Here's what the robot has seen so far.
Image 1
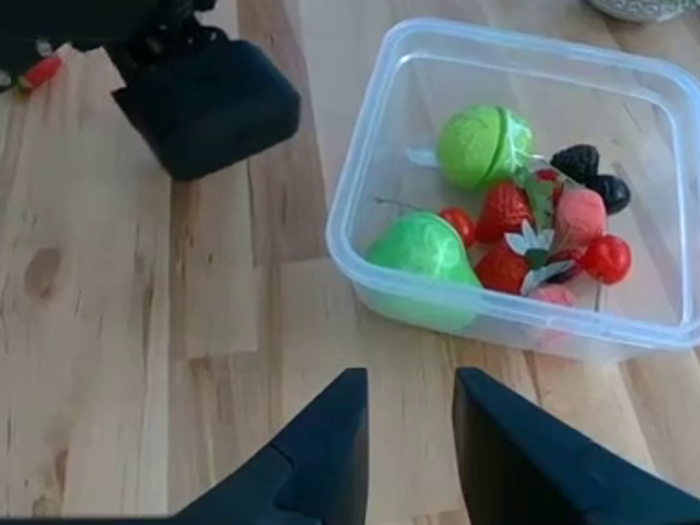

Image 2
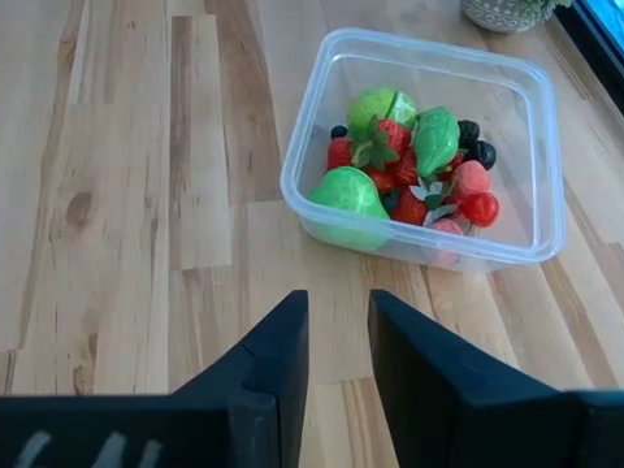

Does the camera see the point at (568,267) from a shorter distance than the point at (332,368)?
No
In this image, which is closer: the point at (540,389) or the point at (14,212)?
point at (540,389)
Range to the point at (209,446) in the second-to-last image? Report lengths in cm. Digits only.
26.4
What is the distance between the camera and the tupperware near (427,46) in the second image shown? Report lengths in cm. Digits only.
32.5
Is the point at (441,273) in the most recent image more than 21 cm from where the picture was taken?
Yes
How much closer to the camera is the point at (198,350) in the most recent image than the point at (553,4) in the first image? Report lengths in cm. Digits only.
18.6
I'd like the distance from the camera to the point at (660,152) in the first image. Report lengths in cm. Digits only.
37.4
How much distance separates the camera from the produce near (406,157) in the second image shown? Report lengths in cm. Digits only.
30.2
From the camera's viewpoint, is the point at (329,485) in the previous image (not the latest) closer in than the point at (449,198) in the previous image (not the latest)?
Yes
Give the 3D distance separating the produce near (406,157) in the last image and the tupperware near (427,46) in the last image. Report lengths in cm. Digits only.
9.4
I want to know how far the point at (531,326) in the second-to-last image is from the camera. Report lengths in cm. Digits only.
27.8
